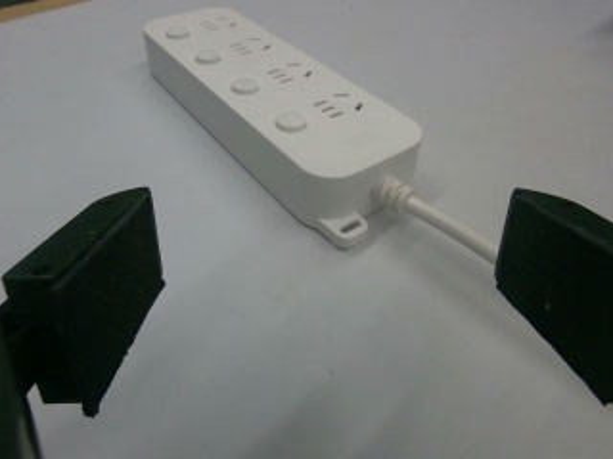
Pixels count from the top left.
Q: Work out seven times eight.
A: Seven times eight is 56.
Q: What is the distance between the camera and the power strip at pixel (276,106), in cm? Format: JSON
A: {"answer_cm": 20.8}
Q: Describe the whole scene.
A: A long white object with a row of sockets and round buttons sits on a plain, pale surface, and a white cord runs from its near end towards the right. Two dark gripper jaws come in from the left and right edges, with nothing held between them.
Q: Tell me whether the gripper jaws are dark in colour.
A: Yes, the gripper jaws are dark.
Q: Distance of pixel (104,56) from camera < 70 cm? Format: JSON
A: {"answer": true}
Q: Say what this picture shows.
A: A white power strip with its cord lies on a pale surface, with two dark gripper jaws at the sides of the view.
